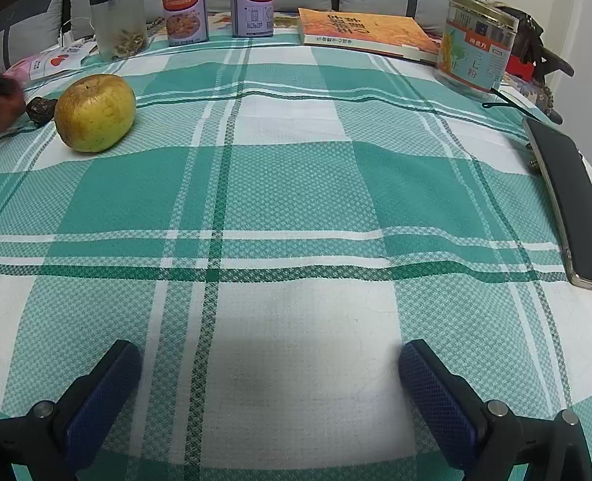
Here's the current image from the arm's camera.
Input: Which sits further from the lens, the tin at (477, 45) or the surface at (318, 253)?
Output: the tin at (477, 45)
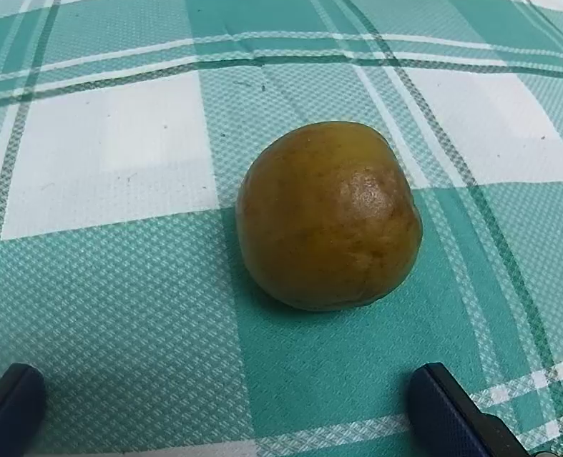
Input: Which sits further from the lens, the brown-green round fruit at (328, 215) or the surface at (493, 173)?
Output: the surface at (493, 173)
